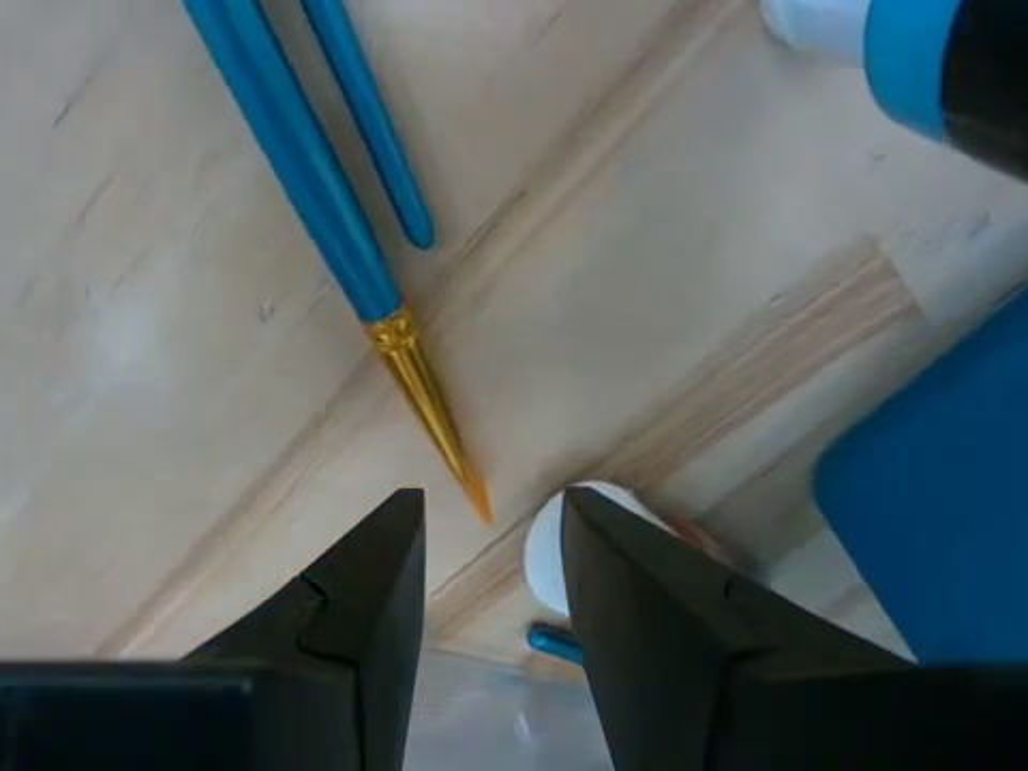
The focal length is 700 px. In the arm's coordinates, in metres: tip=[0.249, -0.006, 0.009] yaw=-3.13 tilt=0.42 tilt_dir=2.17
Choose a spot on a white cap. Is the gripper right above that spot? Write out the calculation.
White cap: pixel (806, 33)
Spot straight below the gripper: (461, 425)
Error right in the picture ≈ 0.041 m
Error up in the picture ≈ 0.064 m
Picture right, in the arm's axes = (cos(yaw), sin(yaw)) = (cos(-3.13), sin(-3.13)) = (-1.000, -0.012)
Picture up, in the arm's axes = (-sin(yaw), cos(yaw)) = (0.012, -1.000)
Move = error right × picture right + error up × picture up = 0.041 × (-1.000, -0.012) + 0.064 × (0.012, -1.000) = (-0.040, -0.064) m
Goal = tip + move = (0.249, -0.006) + (-0.040, -0.064) = (0.209, -0.070) m
Length of the move = √((-0.040)² + (-0.064)²) = 0.075 m
Lined up (within 0.02 m)? 0.075 ≥ 0.02, so no
